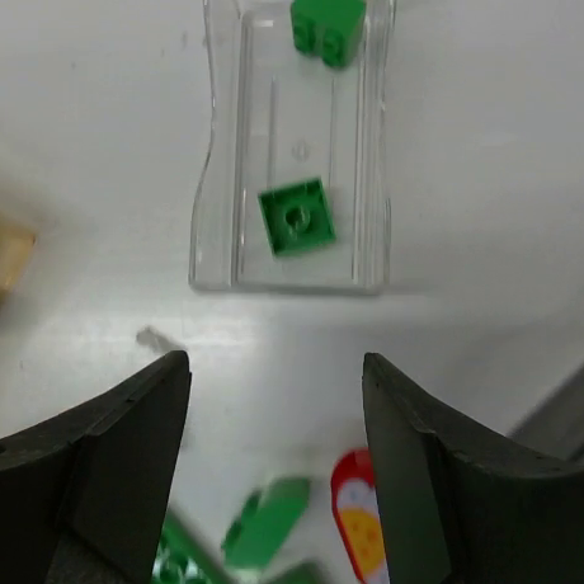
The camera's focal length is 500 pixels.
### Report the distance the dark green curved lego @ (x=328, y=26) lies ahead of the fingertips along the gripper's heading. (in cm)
I'd say 16.7 centimeters.

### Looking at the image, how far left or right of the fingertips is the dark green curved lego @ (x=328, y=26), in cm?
2.1 centimeters right, more or less.

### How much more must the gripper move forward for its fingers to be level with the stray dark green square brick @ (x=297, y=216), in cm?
Something like 10.7 centimeters.

